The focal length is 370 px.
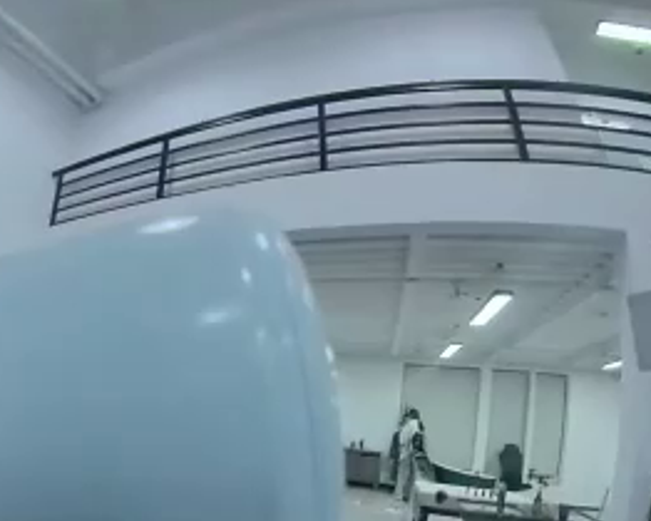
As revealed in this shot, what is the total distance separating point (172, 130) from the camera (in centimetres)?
334.3

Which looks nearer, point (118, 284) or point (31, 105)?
point (118, 284)

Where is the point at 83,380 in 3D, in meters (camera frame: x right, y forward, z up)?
(-0.038, 0.050, -0.018)

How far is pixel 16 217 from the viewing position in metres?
2.90

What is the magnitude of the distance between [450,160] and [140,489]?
2.85 m

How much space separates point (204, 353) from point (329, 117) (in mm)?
3158

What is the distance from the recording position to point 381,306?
4354mm

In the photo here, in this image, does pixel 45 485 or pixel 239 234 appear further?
pixel 239 234

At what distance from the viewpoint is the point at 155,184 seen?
3.15 metres

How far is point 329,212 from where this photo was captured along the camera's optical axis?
259.8cm

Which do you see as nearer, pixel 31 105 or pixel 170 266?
pixel 170 266

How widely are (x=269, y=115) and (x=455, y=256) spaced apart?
5.992 ft

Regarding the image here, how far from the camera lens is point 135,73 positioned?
3.75 meters

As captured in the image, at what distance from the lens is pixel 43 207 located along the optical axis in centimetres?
323.7

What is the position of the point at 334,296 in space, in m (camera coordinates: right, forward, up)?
(0.096, 4.149, -0.370)

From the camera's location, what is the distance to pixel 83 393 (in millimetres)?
49

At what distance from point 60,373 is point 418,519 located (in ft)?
7.93

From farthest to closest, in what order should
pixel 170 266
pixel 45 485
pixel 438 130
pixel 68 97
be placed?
pixel 68 97, pixel 438 130, pixel 170 266, pixel 45 485

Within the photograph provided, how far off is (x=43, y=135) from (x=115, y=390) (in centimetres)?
453.4

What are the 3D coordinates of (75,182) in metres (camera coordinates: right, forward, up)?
(-2.410, 3.377, 0.961)

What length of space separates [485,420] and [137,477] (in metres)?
6.26

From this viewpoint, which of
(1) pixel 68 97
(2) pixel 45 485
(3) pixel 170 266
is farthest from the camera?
(1) pixel 68 97

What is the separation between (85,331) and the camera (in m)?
0.05
